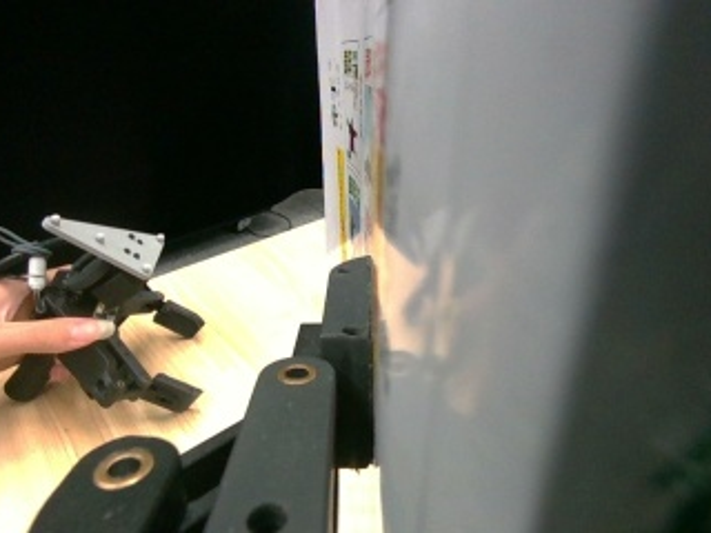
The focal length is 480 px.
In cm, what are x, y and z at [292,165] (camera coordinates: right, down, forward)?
(-22.4, -36.2, 173.4)

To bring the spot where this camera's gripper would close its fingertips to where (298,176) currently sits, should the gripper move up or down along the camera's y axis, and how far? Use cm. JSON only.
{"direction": "up", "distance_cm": 33.7}

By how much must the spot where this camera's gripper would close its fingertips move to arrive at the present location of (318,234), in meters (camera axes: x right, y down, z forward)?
(-0.059, -0.049, 0.521)

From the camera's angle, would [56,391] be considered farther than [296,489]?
Yes

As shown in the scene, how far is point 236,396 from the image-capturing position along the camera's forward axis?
1.304 ft

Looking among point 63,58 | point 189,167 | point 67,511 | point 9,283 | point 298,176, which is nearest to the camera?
point 67,511

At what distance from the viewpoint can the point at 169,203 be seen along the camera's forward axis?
150.3cm

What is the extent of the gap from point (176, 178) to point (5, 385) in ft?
3.879

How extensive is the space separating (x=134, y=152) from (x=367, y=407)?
4.746 ft

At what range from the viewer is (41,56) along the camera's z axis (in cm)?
110.7

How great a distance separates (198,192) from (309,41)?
0.592m

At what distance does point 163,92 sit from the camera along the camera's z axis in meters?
1.324

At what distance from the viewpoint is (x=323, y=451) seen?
0.067 meters

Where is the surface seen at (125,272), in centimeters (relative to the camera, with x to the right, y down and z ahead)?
(-16.5, 0.4, 35.1)

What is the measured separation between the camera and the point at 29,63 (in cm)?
110.1

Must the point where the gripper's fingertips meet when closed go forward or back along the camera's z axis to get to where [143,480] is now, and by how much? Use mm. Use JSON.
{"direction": "back", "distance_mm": 49}

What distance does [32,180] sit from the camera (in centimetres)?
122.2

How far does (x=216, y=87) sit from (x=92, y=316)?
1214mm

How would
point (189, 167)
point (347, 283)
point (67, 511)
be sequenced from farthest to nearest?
point (189, 167) → point (347, 283) → point (67, 511)

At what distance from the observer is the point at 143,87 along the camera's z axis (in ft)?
4.214

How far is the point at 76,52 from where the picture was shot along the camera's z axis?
114.9 cm

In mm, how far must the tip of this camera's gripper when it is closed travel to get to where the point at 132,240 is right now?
311

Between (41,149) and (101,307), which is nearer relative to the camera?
(101,307)

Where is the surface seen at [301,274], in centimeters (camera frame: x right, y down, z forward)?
(-6.1, 0.9, 55.4)

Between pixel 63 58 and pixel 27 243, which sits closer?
pixel 27 243

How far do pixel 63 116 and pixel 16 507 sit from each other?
1135mm

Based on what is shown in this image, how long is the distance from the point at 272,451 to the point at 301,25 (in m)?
1.610
